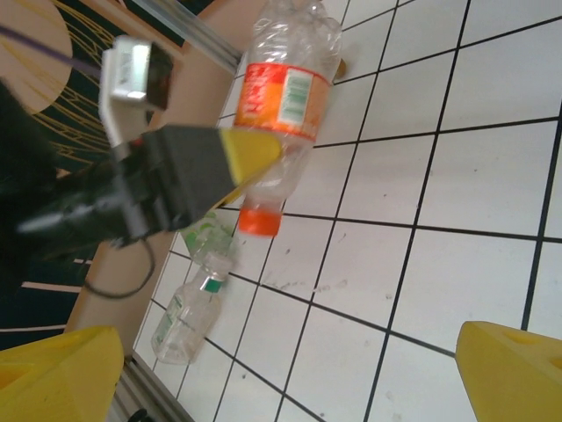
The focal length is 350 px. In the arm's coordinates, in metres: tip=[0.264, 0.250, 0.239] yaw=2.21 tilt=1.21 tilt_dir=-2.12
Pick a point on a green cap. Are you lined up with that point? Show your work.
Green cap: at (212, 286)
Where the gripper would land, going straight down: (532, 400)
Error right in the image ~ -0.330 m
Error up in the image ~ 0.165 m
Image right, in the arm's axes = (cos(yaw), sin(yaw)) = (cos(2.21), sin(2.21)) = (-0.597, 0.803)
Image up, in the arm's axes = (-sin(yaw), cos(yaw)) = (-0.803, -0.597)
Move = error right * image right + error up * image up = -0.330 * (-0.597, 0.803) + 0.165 * (-0.803, -0.597) = (0.065, -0.363) m
Goal = tip + move = (0.264, 0.250) + (0.065, -0.363) = (0.329, -0.113) m
Distance to move = sqrt(0.065**2 + (-0.363)**2) = 0.369 m
Lined up (within 0.02 m)? 0.369 >= 0.02, so no
